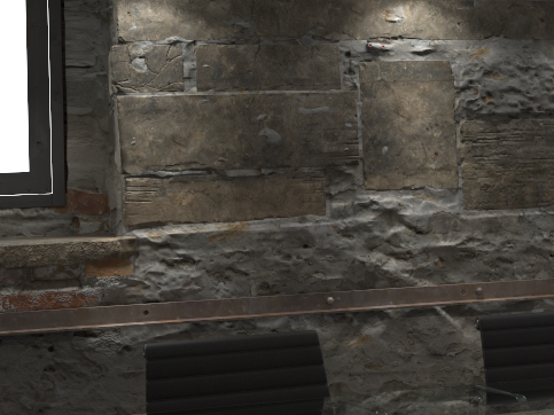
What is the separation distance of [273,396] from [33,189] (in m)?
1.49

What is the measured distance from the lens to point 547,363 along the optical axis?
9.59 ft

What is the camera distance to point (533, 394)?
249 centimetres

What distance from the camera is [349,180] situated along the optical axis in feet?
12.0

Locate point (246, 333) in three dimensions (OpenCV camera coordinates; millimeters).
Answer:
(-106, 432, 3577)

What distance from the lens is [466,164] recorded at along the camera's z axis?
3.73m

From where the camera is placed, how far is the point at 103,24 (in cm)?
382

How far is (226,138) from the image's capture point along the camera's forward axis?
3544 millimetres

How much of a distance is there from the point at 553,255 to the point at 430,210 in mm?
509

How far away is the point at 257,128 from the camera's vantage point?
11.7 feet

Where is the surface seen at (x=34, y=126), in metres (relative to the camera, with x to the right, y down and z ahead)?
(-0.89, -0.30, 3.78)

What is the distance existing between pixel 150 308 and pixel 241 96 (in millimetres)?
789

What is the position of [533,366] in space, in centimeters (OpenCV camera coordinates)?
(73, 45, 291)

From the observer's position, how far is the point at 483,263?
3.74m

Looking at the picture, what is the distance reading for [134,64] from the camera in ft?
11.4

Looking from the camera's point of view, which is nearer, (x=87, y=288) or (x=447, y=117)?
(x=87, y=288)

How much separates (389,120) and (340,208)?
1.20 feet

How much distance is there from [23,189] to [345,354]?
51.9 inches

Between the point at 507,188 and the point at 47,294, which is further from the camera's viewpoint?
the point at 507,188

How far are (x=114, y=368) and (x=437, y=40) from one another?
1634 mm

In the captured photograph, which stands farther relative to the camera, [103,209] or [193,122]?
[103,209]
